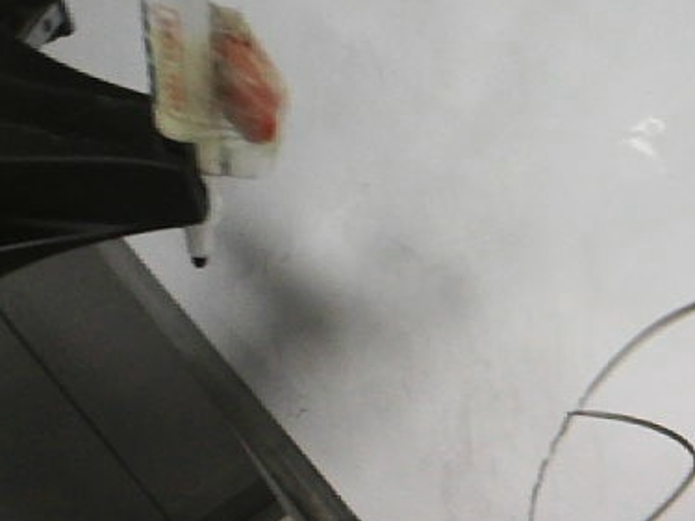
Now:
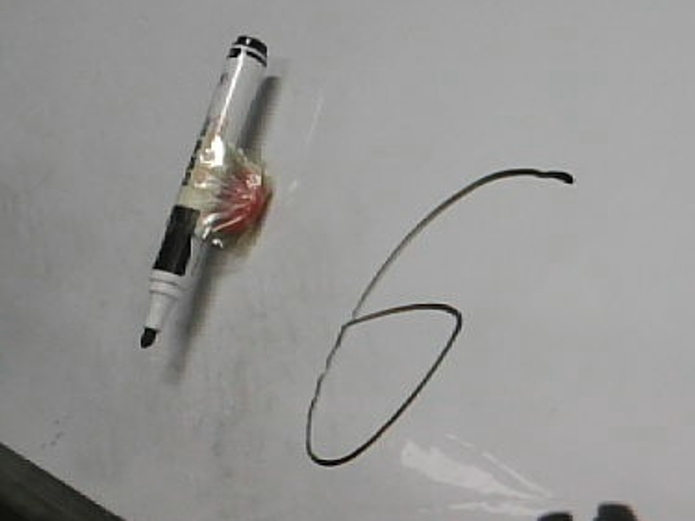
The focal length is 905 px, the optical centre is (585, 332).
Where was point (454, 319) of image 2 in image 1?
[691, 458]
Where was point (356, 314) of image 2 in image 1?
[583, 404]
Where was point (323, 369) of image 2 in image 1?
[547, 454]
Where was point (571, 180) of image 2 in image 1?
out of view
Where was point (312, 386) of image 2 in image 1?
[536, 467]
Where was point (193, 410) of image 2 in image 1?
[422, 441]
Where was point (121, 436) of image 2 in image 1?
[357, 437]
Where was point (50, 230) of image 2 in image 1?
[278, 175]
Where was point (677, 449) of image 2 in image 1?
out of view
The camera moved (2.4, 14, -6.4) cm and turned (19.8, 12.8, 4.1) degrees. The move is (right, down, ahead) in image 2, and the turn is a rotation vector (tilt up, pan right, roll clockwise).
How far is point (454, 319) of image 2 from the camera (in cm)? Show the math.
Same point in image 1: (691, 458)
Lens distortion: small
With the camera's turn undone = (691, 458) rotated by (-19.8, -12.8, -4.1) degrees = (509, 806)
Parallax in y = 806 - 319 = 487 px
Pixels from centre = 806 - 332 = 474 px
Depth = (focal length * move down - pixels from centre * move ahead) / parallax = (905 * 14 - 474 * (-6.4)) / 487 = (12670 - (-3033.6)) / 487 = 15703.6 / 487 = 32.2 cm
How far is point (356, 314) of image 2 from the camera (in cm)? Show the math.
Same point in image 1: (583, 404)
Lens distortion: small
With the camera's turn undone = (583, 404) rotated by (-19.8, -12.8, -4.1) degrees = (383, 757)
Parallax in y = 757 - 314 = 443 px
Pixels from centre = 757 - 332 = 425 px
Depth = (focal length * move down - pixels from centre * move ahead) / parallax = (905 * 14 - 425 * (-6.4)) / 443 = (12670 - (-2720)) / 443 = 15390 / 443 = 34.7 cm
